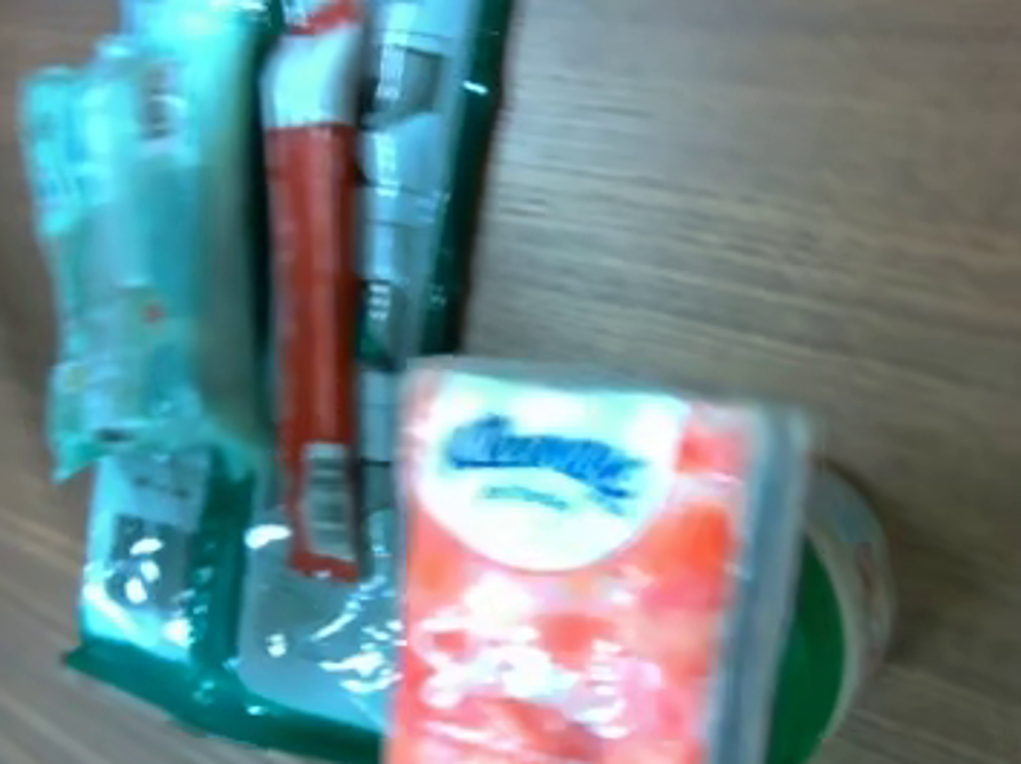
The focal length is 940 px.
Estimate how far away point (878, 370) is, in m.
0.211
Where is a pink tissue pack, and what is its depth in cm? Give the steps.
Location: (581, 650)
Edges: (402, 622), (775, 681)
Size in pixels = sqrt((775 - 402)^2 + (681 - 622)^2) = 378 px
Actual size ≈ 5.3 cm
Depth = focal length * actual size / size in pixels = 940 * 5.3 / 378 = 13.2 cm
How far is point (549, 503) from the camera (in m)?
0.122
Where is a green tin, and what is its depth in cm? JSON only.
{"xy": [834, 612], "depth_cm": 15.4}
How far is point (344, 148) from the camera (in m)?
0.243
